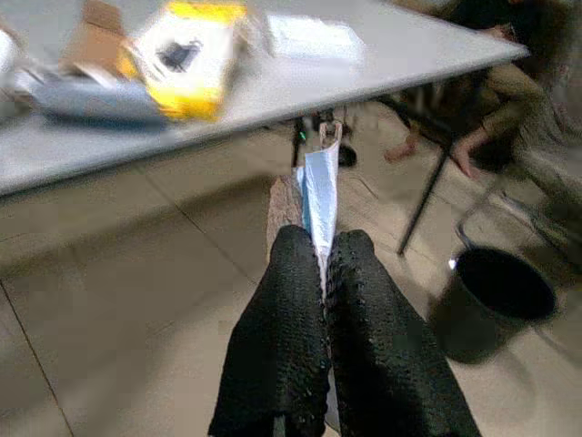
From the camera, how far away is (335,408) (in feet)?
0.231

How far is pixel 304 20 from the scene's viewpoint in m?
0.625

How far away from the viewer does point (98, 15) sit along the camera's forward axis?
439 mm

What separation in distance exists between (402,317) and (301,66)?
54.1 centimetres

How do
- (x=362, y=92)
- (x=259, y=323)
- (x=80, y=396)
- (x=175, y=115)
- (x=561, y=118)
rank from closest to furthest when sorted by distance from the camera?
(x=259, y=323) → (x=175, y=115) → (x=362, y=92) → (x=80, y=396) → (x=561, y=118)

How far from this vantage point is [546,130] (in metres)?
1.028

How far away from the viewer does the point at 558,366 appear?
974mm

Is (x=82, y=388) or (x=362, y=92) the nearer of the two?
(x=362, y=92)

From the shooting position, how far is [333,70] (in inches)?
21.84

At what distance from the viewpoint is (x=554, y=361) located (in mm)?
981

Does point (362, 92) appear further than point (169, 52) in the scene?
Yes

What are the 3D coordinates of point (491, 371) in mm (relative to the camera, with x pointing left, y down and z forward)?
(-507, 405, 940)

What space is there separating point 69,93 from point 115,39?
0.602 feet

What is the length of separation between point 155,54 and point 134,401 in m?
0.746

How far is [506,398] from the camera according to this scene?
89.5cm

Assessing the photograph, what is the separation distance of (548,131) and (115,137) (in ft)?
3.705

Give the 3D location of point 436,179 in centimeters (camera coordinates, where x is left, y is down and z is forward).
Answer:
(-39.6, -9.3, 101.4)

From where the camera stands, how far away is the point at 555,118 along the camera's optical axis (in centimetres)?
101.5

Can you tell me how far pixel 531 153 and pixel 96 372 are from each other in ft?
4.102

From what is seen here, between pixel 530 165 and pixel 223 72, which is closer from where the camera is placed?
pixel 223 72

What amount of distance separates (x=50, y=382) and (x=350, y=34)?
940 millimetres

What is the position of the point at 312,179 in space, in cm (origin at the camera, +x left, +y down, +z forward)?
(-0.5, -0.9, 10.0)

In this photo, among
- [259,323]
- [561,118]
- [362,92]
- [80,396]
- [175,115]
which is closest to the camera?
[259,323]
